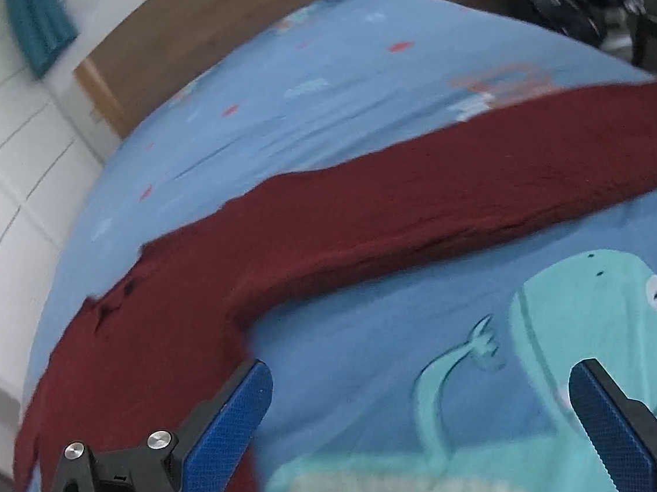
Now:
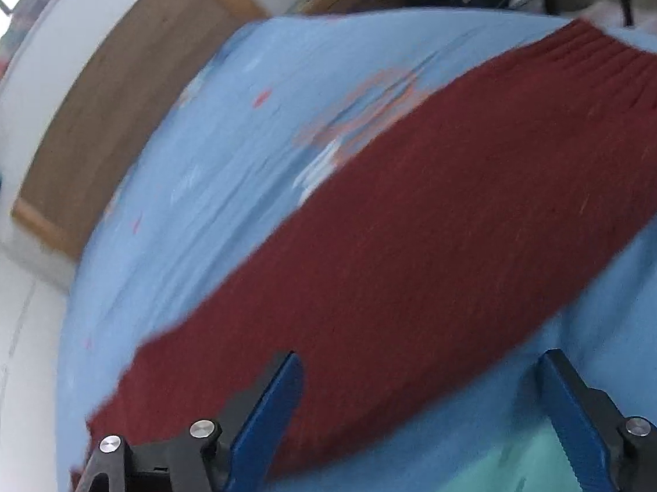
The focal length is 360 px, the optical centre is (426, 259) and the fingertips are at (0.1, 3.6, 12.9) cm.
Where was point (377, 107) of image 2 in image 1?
[521, 84]
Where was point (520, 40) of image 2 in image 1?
[624, 79]
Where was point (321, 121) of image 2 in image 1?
[474, 78]
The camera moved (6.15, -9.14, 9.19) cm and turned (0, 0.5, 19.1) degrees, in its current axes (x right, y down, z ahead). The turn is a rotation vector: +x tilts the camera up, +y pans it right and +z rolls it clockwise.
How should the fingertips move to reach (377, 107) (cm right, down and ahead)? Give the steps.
Same point in image 1: (521, 84)
Lens distortion: too large to triangulate
Depth by eye ≈ 22.0 cm
Right of the camera ≈ -3.2 cm
Down from the camera ≈ -10.0 cm
From the fingertips = (right, down, depth) − fingertips = (-3.2, -10.0, 22.0) − (0.1, 3.6, 12.9) = (-3.3, -13.6, 9.1) cm
Between the fingers? no
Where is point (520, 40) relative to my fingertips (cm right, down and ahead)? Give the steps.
Same point in image 1: (624, 79)
Lens distortion: too large to triangulate
Depth by eye ≈ 18.7 cm
Right of the camera ≈ 5.8 cm
Down from the camera ≈ -13.5 cm
From the fingertips = (right, down, depth) − fingertips = (5.8, -13.5, 18.7) − (0.1, 3.6, 12.9) = (5.7, -17.1, 5.8) cm
Between the fingers? no
